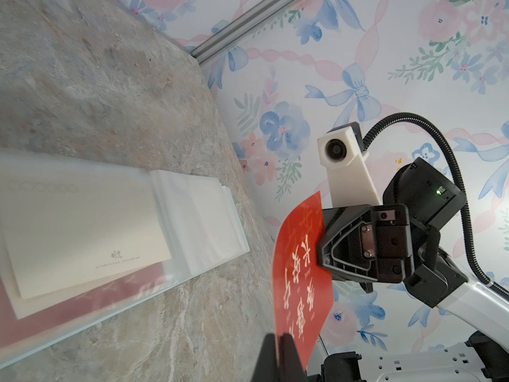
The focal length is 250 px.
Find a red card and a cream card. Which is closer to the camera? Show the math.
Red card: pixel (302, 281), depth ≈ 15.4 cm
Cream card: pixel (78, 222), depth ≈ 22.2 cm
Compare the depths: 15.4 < 22.2
Closer: red card
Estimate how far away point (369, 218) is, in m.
0.233
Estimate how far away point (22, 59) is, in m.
0.248
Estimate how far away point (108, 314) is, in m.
0.221
